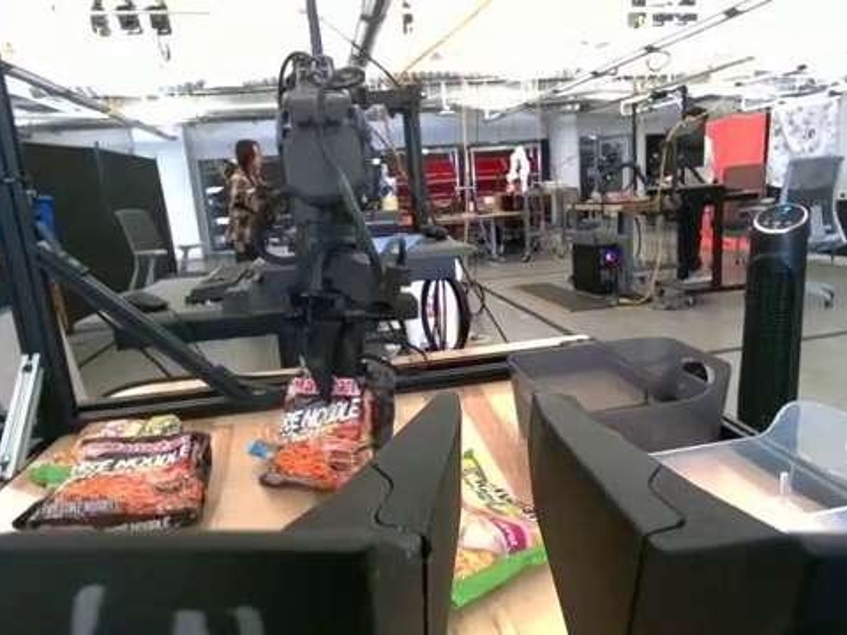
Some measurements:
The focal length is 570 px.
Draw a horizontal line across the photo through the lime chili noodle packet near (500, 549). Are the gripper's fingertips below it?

no

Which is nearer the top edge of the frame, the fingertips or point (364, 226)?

point (364, 226)

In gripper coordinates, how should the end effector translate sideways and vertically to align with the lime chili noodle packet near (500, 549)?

28mm right and 238mm down

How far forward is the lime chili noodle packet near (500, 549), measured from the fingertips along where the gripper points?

about 226mm

